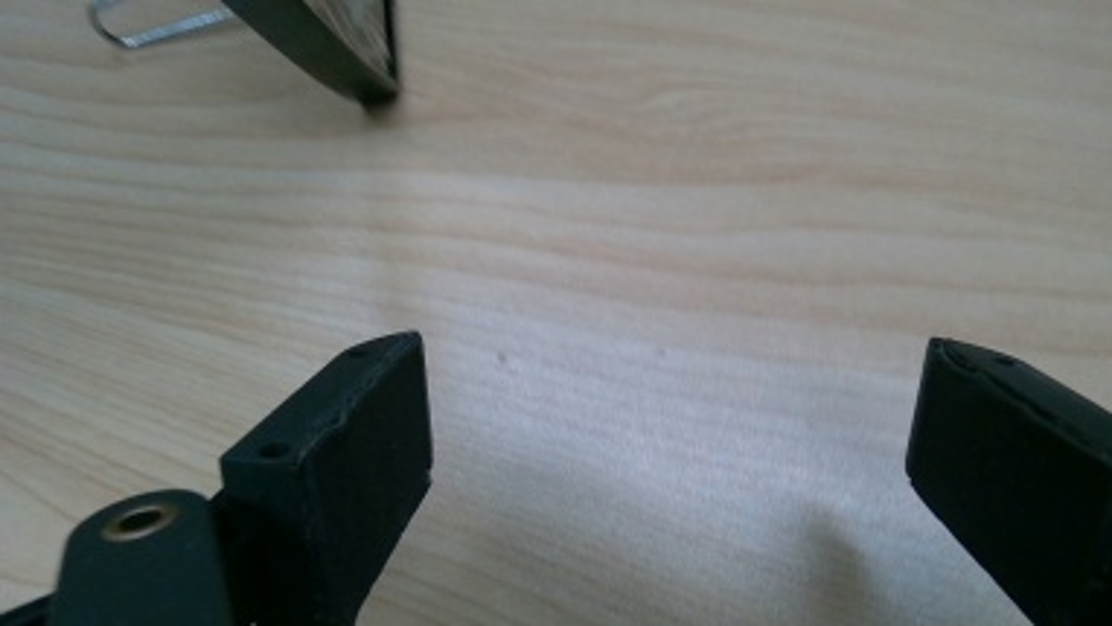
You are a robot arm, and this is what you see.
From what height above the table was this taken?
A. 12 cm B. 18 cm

A.

